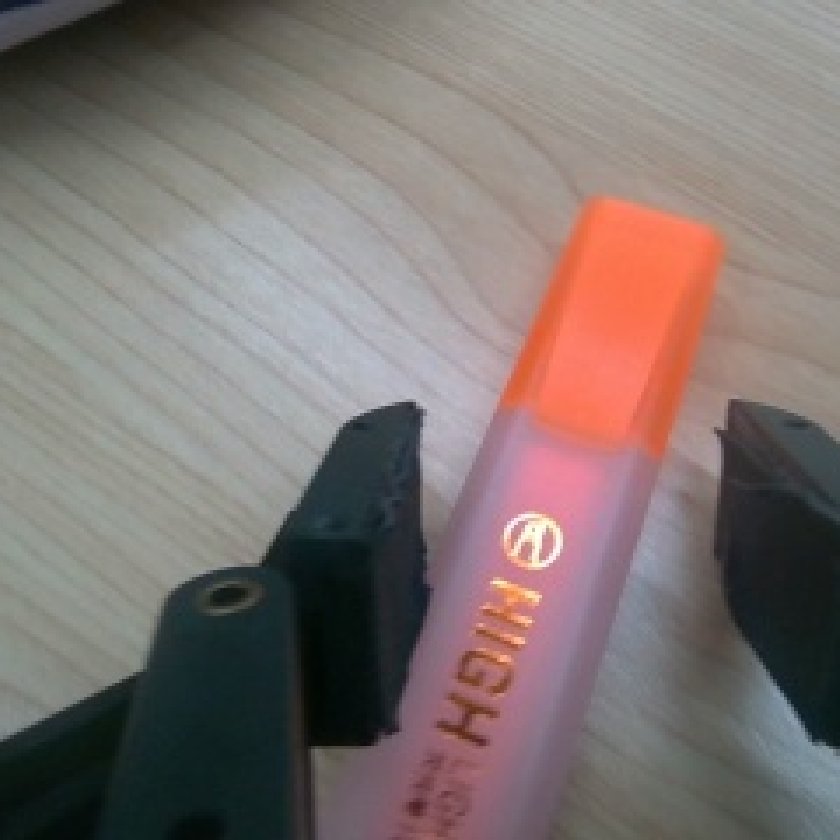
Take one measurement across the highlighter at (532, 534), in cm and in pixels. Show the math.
Physical span ≈ 2.0 cm
Edges: (461, 508), (628, 570)
Span in the image = √((628 - 461)² + (570 - 508)²) = 178 px
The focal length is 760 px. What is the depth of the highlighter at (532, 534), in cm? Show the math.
Distance = focal length · physical span / span in the image = 760 · 2.0 / 178 = 8.5 cm
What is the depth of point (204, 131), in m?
0.144
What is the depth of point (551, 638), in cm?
8.1
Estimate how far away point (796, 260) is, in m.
0.130
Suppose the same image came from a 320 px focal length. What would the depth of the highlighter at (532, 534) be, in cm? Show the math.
Distance = focal length · physical span / span in the image = 320 · 2.0 / 178 = 3.6 cm
